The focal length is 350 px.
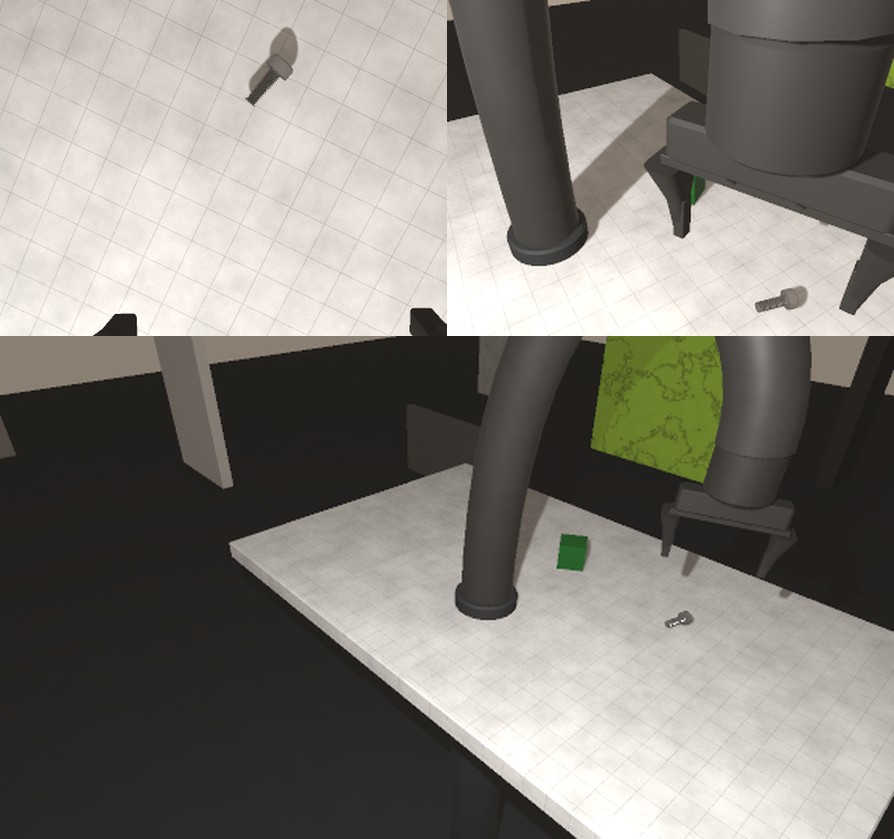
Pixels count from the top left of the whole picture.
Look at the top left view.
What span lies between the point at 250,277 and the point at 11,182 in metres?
0.203

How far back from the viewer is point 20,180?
0.997ft

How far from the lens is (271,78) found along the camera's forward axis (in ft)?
0.811

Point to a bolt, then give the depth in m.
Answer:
(270,78), 0.247 m

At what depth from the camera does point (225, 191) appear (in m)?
0.275

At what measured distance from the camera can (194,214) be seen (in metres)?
0.282

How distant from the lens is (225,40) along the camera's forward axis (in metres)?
0.263

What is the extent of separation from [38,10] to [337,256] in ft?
0.962

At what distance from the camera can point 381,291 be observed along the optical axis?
0.261 meters

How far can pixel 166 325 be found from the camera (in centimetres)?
29.6

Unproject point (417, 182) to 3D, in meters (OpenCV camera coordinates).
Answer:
(0.147, 0.011, 0.247)

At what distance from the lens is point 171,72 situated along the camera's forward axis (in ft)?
0.894

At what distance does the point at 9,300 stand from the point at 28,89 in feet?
0.562

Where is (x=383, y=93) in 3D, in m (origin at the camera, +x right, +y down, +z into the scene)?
(0.118, -0.055, 0.245)
